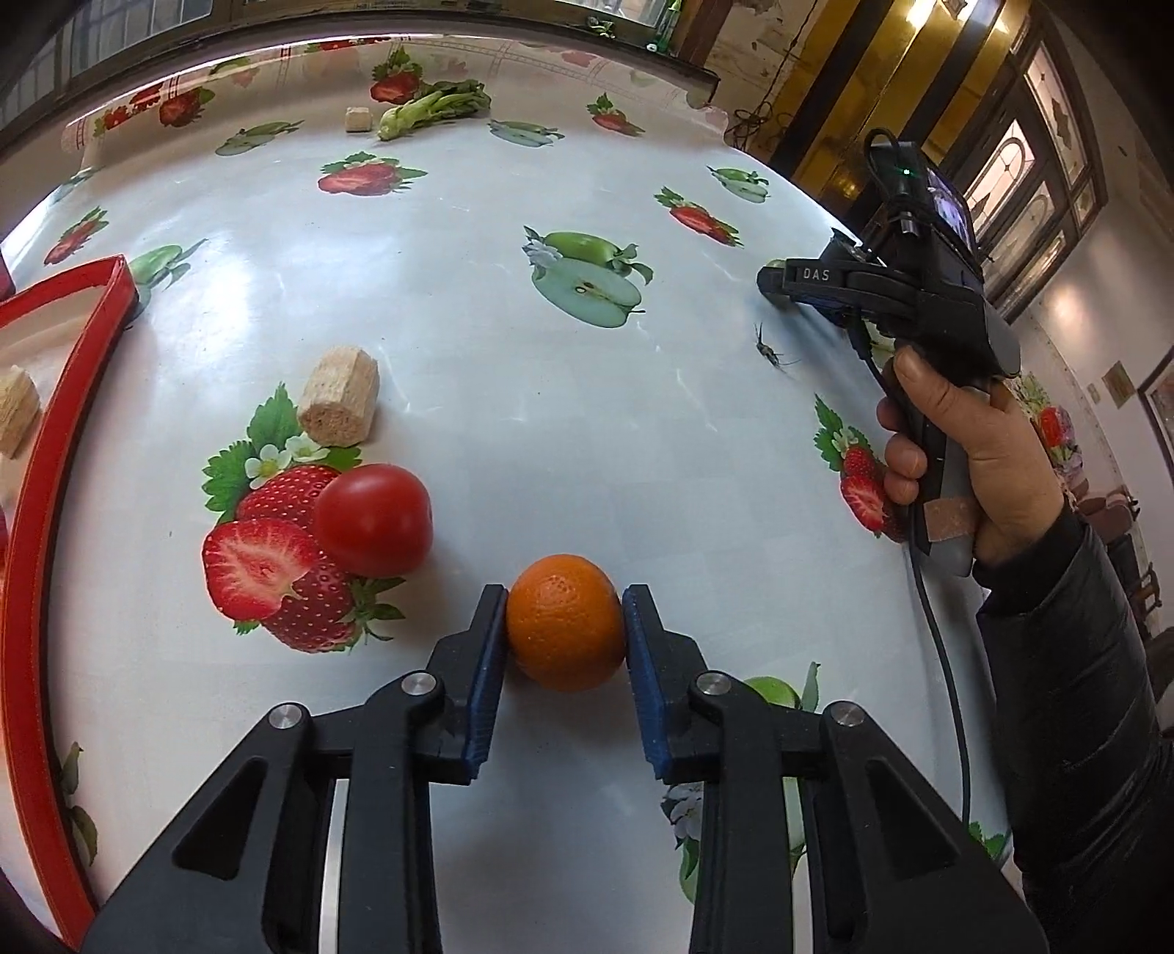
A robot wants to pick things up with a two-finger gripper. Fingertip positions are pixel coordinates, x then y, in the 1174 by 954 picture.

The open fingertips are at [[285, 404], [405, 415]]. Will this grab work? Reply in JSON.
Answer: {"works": true}

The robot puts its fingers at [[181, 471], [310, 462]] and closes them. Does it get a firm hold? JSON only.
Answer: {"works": false, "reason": "misses"}

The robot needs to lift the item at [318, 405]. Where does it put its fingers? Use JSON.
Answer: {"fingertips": [[285, 401], [406, 415]]}

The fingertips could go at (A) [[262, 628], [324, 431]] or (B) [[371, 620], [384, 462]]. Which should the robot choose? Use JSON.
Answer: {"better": "B", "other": "slips"}

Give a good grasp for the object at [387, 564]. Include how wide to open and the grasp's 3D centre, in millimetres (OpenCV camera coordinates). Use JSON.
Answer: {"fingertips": [[256, 531], [506, 539]], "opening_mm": 77, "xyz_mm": [-54, 16, 122]}

